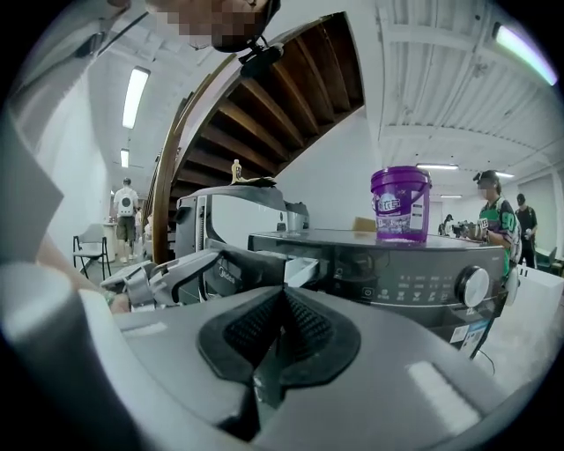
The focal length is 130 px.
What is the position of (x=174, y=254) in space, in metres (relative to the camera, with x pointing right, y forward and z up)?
(-1.401, 1.380, -0.414)

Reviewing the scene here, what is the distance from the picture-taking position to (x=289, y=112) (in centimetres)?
122.1

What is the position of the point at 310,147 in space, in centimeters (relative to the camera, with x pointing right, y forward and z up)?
(35.9, 168.4, 102.2)

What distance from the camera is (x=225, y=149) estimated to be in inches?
47.69

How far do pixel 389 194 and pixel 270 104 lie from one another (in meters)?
1.324

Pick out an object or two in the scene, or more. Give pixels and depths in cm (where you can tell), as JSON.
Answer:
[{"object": "purple tub", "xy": [401, 203], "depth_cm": 24.1}, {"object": "round knob", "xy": [476, 286]}]

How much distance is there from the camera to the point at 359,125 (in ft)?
4.548

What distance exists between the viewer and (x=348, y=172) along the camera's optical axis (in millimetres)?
1483

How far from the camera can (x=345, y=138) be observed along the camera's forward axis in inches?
57.92

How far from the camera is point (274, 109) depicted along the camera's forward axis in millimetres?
1066

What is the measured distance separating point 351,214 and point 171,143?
217.8cm

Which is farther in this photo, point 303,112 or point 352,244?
point 303,112

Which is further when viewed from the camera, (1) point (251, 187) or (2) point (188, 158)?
(2) point (188, 158)

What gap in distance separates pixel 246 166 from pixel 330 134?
4.020ft

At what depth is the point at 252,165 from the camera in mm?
1635

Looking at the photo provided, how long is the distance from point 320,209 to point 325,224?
20.0 centimetres

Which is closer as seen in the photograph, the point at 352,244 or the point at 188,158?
the point at 352,244

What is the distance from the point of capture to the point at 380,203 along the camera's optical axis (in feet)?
0.960
